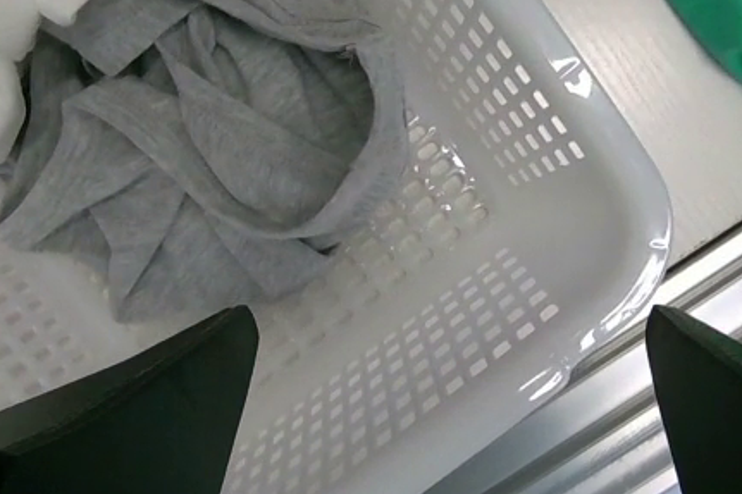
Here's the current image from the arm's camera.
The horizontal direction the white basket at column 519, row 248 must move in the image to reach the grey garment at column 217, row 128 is left.
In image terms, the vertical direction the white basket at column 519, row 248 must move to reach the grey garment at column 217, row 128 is up.
